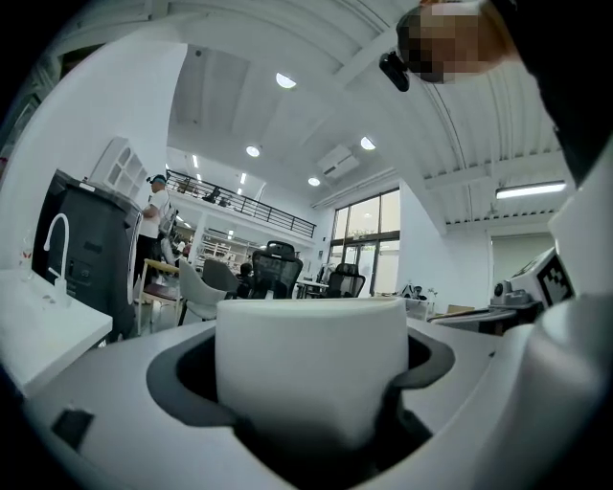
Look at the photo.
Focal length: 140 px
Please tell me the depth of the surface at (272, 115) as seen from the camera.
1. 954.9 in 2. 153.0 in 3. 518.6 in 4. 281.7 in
2
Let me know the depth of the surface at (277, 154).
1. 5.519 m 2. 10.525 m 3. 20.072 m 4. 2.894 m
1
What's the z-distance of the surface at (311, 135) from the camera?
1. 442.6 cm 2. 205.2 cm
1
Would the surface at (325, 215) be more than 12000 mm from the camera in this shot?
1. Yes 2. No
2
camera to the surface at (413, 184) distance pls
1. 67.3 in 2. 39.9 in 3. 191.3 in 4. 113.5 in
1
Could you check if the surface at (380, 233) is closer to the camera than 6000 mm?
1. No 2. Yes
2
